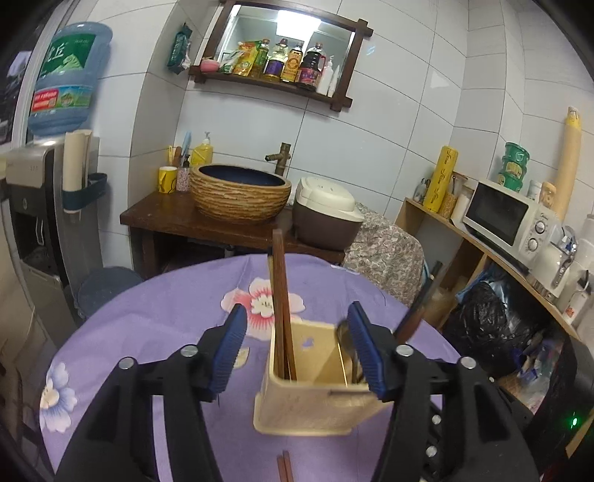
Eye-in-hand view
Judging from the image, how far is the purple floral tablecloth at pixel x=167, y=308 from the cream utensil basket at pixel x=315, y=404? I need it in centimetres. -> 30.3
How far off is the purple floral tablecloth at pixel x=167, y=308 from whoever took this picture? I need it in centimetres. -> 34.2
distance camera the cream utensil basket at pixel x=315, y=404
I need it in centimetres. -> 16.5
